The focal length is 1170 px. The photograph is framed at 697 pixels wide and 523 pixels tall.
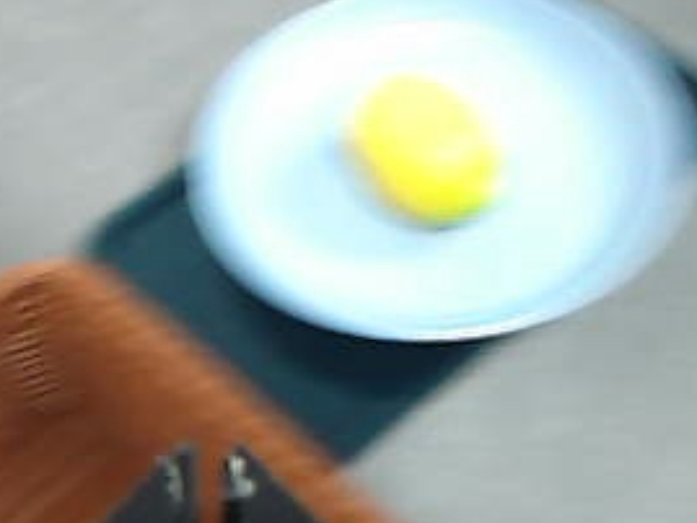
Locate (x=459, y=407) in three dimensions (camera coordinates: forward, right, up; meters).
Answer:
(0.472, 0.043, -0.058)

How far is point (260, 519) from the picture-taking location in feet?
0.365

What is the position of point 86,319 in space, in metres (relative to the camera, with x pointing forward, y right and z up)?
(0.442, -0.100, -0.022)

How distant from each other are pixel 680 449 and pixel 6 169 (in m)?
0.328

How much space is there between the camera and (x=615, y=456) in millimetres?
457

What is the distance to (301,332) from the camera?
0.492m

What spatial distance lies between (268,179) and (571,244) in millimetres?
134

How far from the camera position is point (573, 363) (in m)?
0.480

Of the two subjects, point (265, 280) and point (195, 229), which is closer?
point (265, 280)

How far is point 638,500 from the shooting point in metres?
0.446

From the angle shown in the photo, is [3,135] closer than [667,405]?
No

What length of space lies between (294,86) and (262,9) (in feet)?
0.250

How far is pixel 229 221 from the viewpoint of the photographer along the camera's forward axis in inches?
19.80

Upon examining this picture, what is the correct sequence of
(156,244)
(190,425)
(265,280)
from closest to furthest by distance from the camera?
(190,425) → (265,280) → (156,244)

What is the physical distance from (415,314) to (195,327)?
0.305ft

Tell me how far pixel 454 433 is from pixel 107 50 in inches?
10.96

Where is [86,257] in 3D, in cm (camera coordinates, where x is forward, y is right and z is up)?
(52.3, -11.8, 0.2)

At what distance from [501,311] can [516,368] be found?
2.3 cm

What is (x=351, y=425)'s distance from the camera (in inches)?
18.37

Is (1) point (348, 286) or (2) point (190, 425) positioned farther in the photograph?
(1) point (348, 286)

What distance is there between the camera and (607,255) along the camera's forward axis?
48.5 centimetres

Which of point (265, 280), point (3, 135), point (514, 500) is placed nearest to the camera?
point (514, 500)

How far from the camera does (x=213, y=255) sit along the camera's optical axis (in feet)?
1.700
